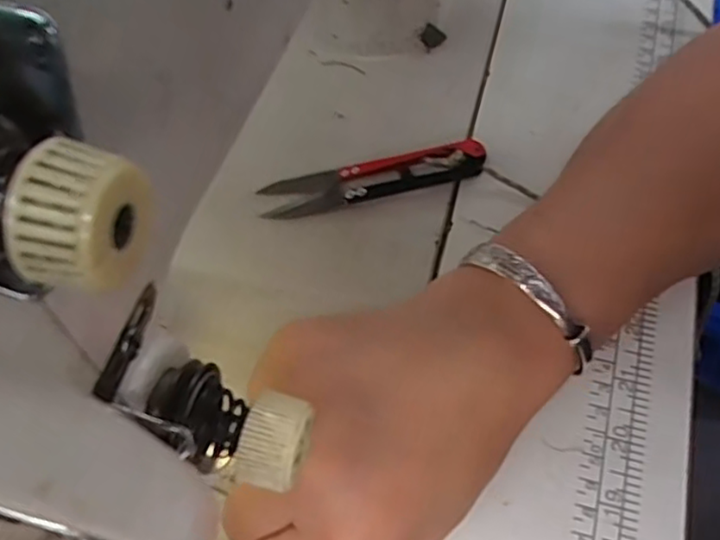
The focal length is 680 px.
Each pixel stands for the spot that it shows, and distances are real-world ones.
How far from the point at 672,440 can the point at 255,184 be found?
212 millimetres

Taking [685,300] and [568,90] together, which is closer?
[685,300]

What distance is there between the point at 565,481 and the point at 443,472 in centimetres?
8.4

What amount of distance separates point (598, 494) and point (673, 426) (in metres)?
0.043

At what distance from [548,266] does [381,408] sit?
0.076 metres

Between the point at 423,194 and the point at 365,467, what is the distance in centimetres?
15.9

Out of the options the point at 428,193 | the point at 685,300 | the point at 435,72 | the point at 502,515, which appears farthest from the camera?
the point at 435,72

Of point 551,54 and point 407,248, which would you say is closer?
point 407,248

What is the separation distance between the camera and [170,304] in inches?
11.65

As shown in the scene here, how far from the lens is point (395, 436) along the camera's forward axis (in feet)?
0.643

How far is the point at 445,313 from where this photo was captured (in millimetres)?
228

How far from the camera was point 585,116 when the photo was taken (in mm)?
333

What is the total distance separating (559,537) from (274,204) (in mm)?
186

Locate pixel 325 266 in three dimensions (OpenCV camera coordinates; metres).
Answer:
(-0.016, -0.002, 0.305)

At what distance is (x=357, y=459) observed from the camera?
191mm

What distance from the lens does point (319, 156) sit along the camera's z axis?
33.4cm

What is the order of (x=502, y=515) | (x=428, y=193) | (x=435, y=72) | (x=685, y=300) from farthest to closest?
(x=435, y=72) → (x=428, y=193) → (x=685, y=300) → (x=502, y=515)

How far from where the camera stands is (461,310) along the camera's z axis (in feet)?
0.740

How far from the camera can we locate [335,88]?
0.353 metres

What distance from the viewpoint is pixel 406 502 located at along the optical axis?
19.2 cm

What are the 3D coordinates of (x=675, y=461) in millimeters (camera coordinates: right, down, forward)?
(122, 74, 263)

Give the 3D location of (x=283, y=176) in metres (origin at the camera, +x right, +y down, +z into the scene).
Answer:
(-0.037, -0.045, 0.326)

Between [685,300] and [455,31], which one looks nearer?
[685,300]
